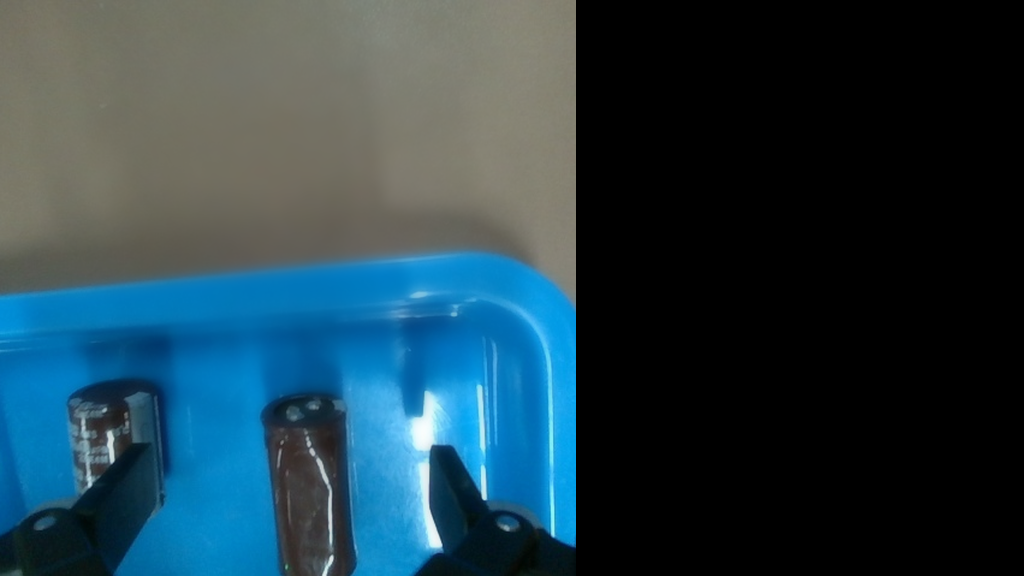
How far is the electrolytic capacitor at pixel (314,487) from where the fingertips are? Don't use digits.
two centimetres
